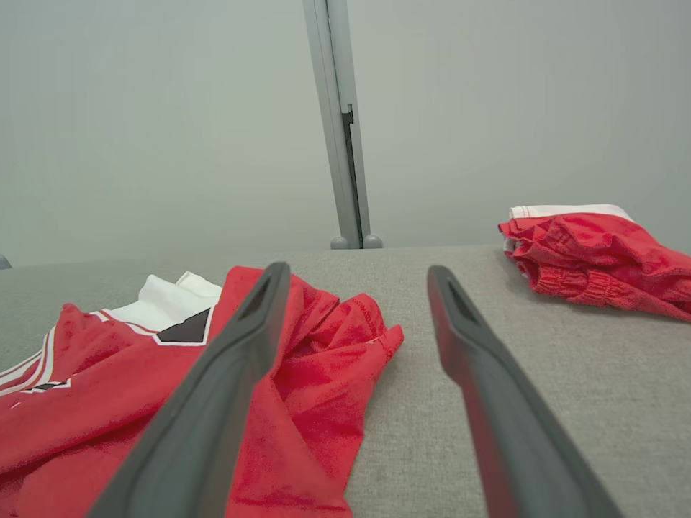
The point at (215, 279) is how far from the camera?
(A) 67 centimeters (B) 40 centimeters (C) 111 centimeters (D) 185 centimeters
B
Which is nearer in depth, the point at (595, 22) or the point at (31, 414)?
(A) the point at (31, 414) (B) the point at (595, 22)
A
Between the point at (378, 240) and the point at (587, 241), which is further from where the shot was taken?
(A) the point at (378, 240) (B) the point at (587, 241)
A
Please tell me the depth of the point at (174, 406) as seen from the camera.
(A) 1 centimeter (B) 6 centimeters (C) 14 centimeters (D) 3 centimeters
B
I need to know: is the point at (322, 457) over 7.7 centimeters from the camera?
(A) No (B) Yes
B
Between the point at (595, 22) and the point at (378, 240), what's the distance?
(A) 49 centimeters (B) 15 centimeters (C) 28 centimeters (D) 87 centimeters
A
